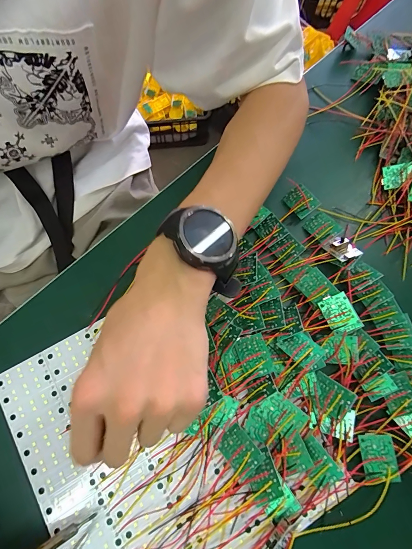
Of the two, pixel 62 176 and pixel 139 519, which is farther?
pixel 62 176

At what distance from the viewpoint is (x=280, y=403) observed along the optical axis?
24.8 centimetres

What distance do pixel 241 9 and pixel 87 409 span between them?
11.88 inches

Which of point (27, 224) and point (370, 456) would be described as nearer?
point (370, 456)

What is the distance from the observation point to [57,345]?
0.28 meters

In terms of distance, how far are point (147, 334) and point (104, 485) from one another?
0.505 feet

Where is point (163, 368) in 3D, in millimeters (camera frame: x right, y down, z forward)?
(-26, 57, 181)

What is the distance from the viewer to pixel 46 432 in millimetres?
255

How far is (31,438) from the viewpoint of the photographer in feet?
0.83

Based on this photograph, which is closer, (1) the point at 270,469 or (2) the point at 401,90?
(1) the point at 270,469

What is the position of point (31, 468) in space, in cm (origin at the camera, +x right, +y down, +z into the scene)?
(-14.4, 16.0, 24.5)

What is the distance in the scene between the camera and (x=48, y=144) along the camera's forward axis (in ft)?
1.11

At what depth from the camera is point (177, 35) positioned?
0.26 metres

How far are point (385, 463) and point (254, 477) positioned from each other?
11.2 cm

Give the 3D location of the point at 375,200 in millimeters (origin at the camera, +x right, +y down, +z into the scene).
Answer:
(193, -84, 345)

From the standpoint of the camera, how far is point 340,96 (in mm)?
395

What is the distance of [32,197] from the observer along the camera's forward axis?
1.303ft

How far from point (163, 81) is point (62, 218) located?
231mm

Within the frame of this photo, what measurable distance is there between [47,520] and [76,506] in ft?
0.07

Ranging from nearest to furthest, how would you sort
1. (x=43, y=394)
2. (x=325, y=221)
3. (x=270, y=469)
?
(x=270, y=469) → (x=43, y=394) → (x=325, y=221)

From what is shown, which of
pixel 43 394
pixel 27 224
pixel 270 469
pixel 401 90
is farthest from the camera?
pixel 27 224

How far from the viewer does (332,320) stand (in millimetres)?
280

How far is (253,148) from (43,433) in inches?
11.79
